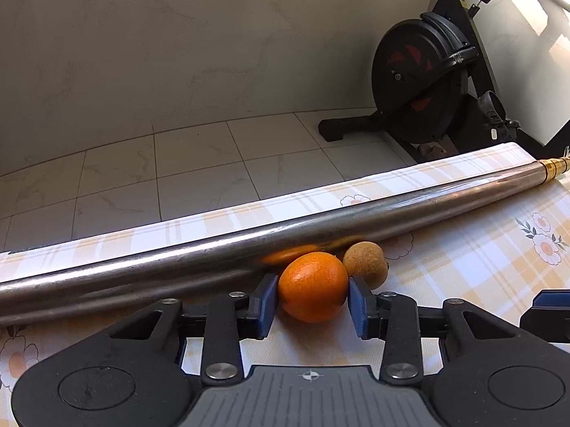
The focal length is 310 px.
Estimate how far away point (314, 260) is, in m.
0.146
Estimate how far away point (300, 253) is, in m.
0.175
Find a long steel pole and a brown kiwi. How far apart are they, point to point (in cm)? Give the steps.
Long steel pole: pixel (358, 227), depth ≈ 19.0 cm
Brown kiwi: pixel (366, 263), depth ≈ 17.0 cm
Offset across the image ≈ 2.0 cm
Depth offset = 19.0 − 17.0 = 2.0 cm
Total distance = √(offset across the image² + depth offset²) = √(2.0² + 2.0²) = 2.8 cm
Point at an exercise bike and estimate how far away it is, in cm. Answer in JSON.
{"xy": [423, 87], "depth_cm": 92.3}
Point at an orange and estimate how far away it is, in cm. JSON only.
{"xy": [312, 287], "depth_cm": 13.8}
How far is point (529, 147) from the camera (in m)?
0.664
